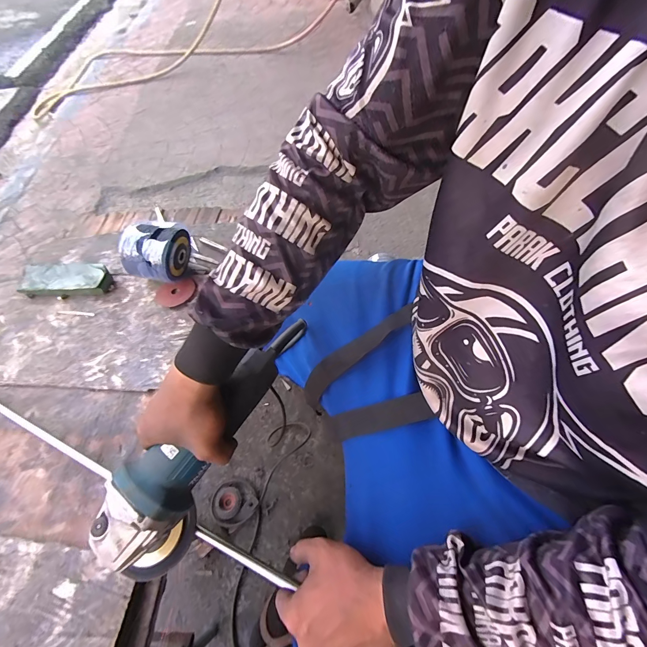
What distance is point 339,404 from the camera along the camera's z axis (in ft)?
1.31

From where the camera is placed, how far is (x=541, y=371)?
24.4 cm

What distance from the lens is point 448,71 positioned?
0.20 m

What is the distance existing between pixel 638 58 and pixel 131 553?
47.0 centimetres

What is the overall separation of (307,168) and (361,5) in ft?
8.69

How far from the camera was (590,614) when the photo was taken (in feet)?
0.71

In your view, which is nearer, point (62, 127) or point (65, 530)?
point (65, 530)

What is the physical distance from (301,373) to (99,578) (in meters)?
0.32

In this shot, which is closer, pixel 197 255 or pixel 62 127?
pixel 197 255

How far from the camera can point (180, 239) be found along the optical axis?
1.860ft

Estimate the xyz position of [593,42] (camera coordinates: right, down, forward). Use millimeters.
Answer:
(125, -130, 148)

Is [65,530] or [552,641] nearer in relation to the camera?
[552,641]

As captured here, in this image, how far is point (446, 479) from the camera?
337 mm

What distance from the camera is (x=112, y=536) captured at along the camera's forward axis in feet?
0.96

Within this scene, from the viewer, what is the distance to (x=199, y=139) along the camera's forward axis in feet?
4.97

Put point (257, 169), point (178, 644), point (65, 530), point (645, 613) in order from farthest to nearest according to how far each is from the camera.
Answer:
point (257, 169)
point (178, 644)
point (65, 530)
point (645, 613)

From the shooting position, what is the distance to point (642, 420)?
173 mm

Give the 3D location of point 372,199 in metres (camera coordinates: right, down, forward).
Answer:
(0.046, -0.117, 0.302)

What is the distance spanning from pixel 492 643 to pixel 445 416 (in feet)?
0.54

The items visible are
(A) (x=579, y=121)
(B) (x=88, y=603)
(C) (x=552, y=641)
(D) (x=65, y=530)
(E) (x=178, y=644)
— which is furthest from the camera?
(E) (x=178, y=644)

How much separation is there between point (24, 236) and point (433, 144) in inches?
60.51

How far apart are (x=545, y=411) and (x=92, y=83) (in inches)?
103.00

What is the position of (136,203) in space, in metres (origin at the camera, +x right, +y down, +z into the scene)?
(-0.778, -0.498, 1.332)
